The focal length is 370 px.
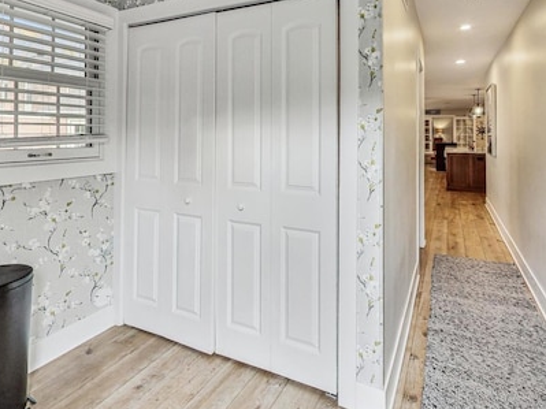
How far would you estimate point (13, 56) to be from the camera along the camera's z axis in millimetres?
1817

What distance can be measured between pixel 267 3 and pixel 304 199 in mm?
1064

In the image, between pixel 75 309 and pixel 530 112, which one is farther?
pixel 530 112

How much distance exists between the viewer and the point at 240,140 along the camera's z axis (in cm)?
206

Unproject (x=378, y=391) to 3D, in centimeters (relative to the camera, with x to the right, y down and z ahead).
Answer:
(49, 87, 178)

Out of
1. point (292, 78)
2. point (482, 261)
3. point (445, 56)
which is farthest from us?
point (445, 56)

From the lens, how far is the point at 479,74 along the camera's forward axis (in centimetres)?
627

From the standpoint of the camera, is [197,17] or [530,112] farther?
[530,112]

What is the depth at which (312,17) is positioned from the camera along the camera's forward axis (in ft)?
5.83

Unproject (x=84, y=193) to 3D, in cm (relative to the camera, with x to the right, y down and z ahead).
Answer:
(-120, -8, 236)

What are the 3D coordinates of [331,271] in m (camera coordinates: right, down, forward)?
(0.30, 0.33, 1.88)

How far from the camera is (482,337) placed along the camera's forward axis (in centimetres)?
245

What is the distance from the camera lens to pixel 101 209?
2.48m

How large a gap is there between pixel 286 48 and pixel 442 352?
201 centimetres

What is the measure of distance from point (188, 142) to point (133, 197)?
23.4 inches

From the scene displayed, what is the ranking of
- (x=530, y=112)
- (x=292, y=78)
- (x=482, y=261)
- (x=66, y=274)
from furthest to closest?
(x=482, y=261) > (x=530, y=112) > (x=66, y=274) > (x=292, y=78)

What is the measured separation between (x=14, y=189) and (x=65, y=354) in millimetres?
1046

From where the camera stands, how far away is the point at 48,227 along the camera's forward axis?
218cm

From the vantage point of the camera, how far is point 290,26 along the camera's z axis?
184 centimetres

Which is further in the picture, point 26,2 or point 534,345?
point 534,345

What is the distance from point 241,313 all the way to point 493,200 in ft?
17.1

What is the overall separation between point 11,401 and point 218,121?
5.46ft

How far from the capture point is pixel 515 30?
3578mm
